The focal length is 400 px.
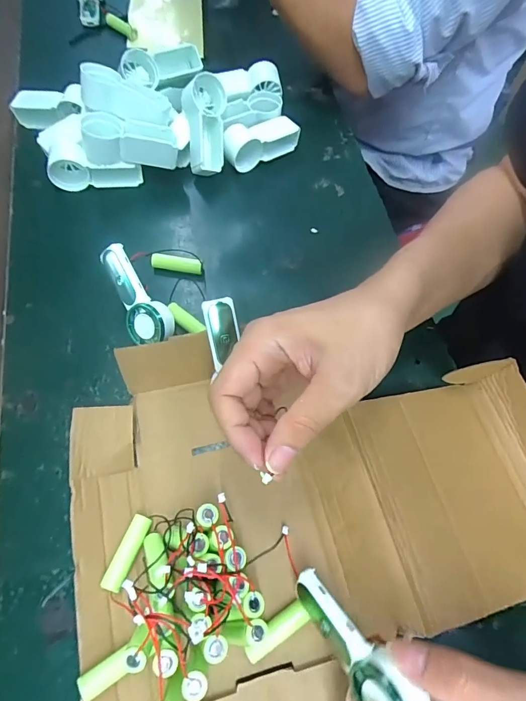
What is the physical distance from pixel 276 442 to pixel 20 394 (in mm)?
241

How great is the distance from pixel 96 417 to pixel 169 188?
10.82 inches

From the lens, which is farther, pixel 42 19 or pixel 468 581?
pixel 42 19

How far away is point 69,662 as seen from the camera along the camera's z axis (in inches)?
10.38

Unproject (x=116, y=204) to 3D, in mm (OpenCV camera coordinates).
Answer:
(-159, -159, 431)

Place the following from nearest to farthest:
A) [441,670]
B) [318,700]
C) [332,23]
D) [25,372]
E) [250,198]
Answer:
[441,670], [318,700], [25,372], [250,198], [332,23]

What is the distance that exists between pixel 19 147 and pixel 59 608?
47.7 centimetres

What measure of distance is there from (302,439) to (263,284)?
21.2 cm

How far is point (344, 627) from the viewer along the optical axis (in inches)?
9.06

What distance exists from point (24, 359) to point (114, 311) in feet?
0.282

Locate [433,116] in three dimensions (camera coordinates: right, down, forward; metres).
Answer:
(0.247, -0.340, 0.574)

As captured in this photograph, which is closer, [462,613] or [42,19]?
[462,613]

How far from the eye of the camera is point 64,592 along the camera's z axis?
0.280m

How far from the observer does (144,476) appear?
31.2 cm

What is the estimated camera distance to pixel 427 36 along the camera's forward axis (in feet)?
1.402

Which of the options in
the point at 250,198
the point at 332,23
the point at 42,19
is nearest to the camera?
the point at 250,198

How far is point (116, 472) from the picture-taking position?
308mm

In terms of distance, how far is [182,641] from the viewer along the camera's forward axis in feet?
0.763

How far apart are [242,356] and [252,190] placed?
0.929 feet

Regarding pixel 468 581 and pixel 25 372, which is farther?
pixel 25 372

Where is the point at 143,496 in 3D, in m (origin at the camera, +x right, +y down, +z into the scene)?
(-0.093, 0.113, 0.306)

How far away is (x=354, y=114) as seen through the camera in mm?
632

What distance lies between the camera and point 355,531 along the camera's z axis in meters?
0.289
